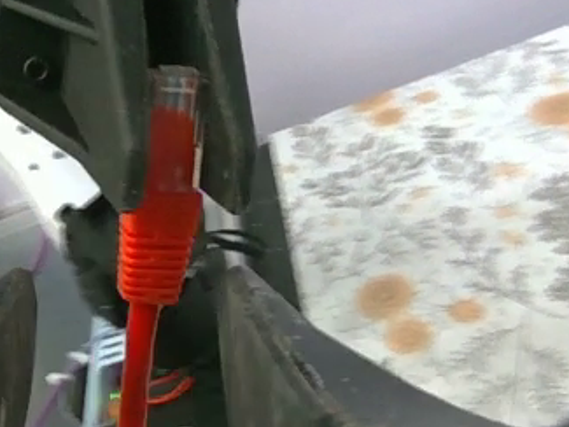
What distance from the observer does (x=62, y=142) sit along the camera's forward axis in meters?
0.15

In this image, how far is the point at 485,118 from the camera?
2.143 feet

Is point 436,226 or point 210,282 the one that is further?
point 436,226

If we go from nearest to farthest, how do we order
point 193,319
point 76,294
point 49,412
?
point 193,319 → point 49,412 → point 76,294

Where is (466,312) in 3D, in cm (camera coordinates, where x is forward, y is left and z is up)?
(50.4, -10.9, -6.1)

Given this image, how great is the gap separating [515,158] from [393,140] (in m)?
0.11

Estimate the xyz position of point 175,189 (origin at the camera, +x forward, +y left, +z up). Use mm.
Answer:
(129, 19, 4)

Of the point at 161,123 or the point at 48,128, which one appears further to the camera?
the point at 48,128

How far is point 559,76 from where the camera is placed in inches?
26.15

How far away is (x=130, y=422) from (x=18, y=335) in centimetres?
4.5

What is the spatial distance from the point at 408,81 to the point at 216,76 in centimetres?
68.2

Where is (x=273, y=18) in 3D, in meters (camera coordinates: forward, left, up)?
(0.733, 0.013, 0.187)

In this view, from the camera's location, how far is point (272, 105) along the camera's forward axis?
31.04 inches

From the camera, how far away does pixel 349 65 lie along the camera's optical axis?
0.77m

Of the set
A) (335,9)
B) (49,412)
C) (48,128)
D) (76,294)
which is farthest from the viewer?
(335,9)

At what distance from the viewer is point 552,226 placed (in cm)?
53.6

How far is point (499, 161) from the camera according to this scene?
0.61 meters

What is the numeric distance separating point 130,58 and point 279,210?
524mm

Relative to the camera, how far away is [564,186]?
56.2 cm

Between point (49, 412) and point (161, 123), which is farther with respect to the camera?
point (49, 412)

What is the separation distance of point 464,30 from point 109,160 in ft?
2.26

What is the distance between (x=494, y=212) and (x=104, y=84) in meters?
0.47

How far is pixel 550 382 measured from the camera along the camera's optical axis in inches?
17.63
